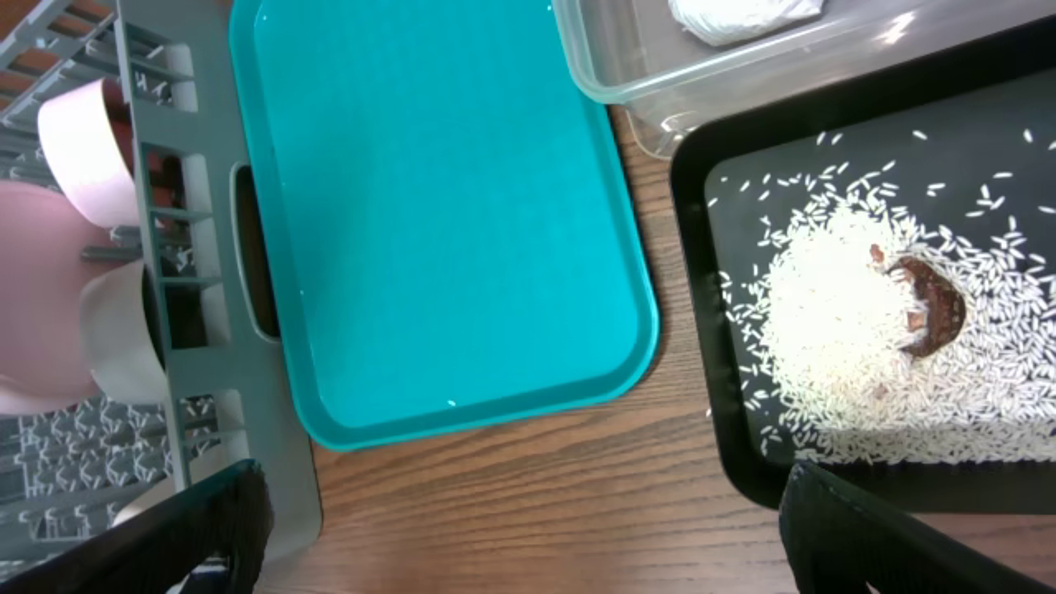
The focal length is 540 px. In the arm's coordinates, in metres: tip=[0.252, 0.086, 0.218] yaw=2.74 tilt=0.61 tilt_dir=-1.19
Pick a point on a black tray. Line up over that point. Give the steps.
Black tray: at (992, 487)
Spot straight below the gripper: (702, 358)
Offset right in the image: about 0.122 m
Offset up in the image: about -0.048 m
Image right, in the arm's axes = (cos(yaw), sin(yaw)) = (cos(2.74), sin(2.74)) = (-0.920, 0.391)
Image up, in the arm's axes = (-sin(yaw), cos(yaw)) = (-0.391, -0.920)
Move = offset right * image right + offset up * image up = 0.122 * (-0.920, 0.391) + (-0.048) * (-0.391, -0.920) = (-0.093, 0.092) m
New position = tip + move = (0.252, 0.086) + (-0.093, 0.092) = (0.159, 0.178) m
Length of the move = sqrt((-0.093)^2 + 0.092^2) = 0.131 m
Lined up to begin with (within 0.02 m)? 0.131 >= 0.02, so no
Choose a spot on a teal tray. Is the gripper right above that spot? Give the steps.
Teal tray: at (471, 319)
Spot straight below the gripper: (702, 358)
Offset right in the image: about -0.156 m
Offset up in the image: about 0.016 m
Image right, in the arm's axes = (cos(yaw), sin(yaw)) = (cos(2.74), sin(2.74)) = (-0.920, 0.391)
Image up, in the arm's axes = (-sin(yaw), cos(yaw)) = (-0.391, -0.920)
Move = offset right * image right + offset up * image up = -0.156 * (-0.920, 0.391) + 0.016 * (-0.391, -0.920) = (0.137, -0.076) m
New position = tip + move = (0.252, 0.086) + (0.137, -0.076) = (0.389, 0.010) m
Length of the move = sqrt(0.137^2 + (-0.076)^2) = 0.157 m
Lined up (within 0.02 m)? 0.157 >= 0.02, so no
